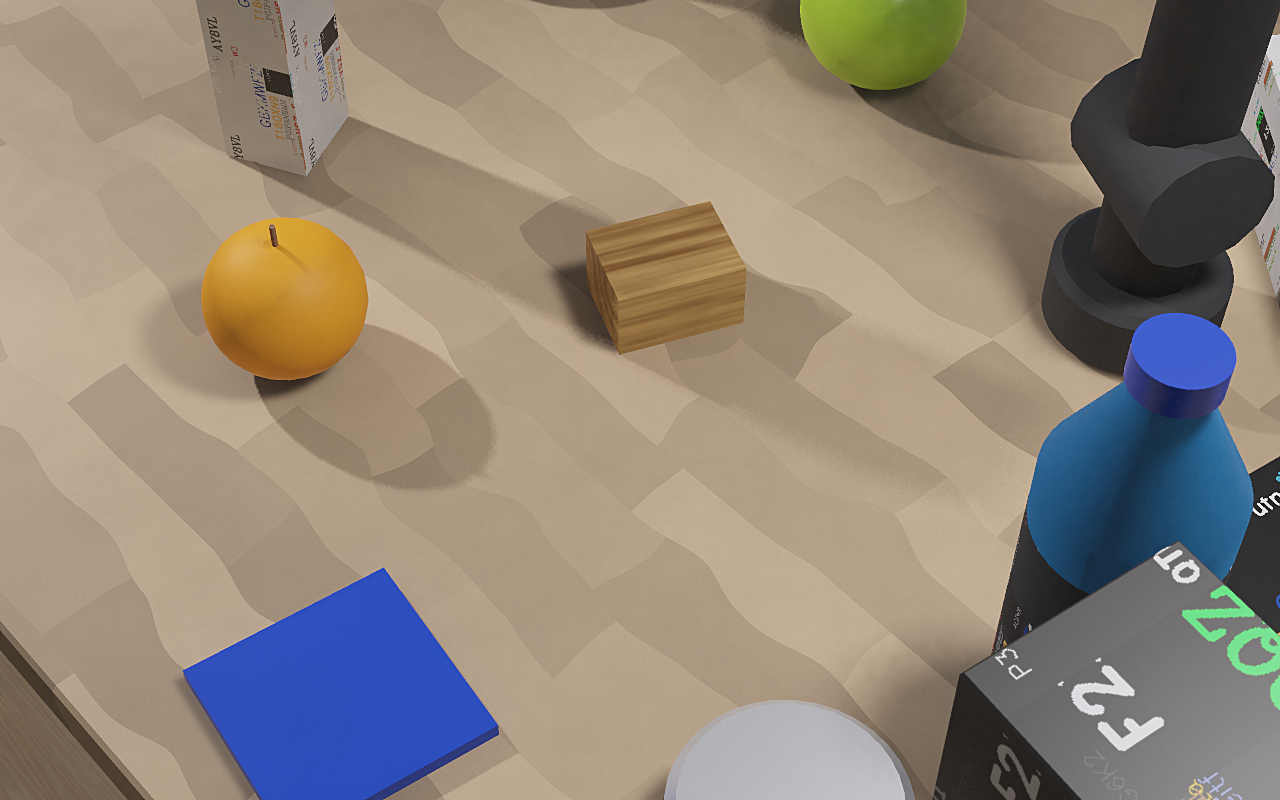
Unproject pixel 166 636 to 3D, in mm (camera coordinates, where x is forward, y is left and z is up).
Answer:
(772, 178, -89)

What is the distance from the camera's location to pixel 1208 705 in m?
0.490

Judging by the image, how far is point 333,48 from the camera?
92.6 centimetres

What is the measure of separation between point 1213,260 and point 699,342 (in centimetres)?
21.6

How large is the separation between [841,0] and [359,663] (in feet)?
1.249

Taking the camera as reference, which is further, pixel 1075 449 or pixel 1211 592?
pixel 1075 449

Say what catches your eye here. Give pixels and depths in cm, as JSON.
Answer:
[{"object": "block", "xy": [665, 277], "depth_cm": 84.9}]

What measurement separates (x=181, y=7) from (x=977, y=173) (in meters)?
0.399

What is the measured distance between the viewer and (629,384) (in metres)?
0.854

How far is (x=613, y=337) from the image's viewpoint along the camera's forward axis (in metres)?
0.867

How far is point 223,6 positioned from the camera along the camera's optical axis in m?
0.874

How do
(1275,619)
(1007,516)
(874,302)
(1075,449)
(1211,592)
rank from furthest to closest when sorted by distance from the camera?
(874,302) > (1007,516) > (1275,619) > (1075,449) > (1211,592)

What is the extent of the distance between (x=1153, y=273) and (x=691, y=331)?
191 mm

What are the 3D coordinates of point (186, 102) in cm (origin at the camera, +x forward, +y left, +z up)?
(97.0, 21.4, 14.0)

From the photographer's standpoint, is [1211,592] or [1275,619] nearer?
[1211,592]

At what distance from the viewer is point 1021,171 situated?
94.0 centimetres

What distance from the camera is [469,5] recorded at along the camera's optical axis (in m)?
1.017

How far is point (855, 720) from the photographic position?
71.0 centimetres
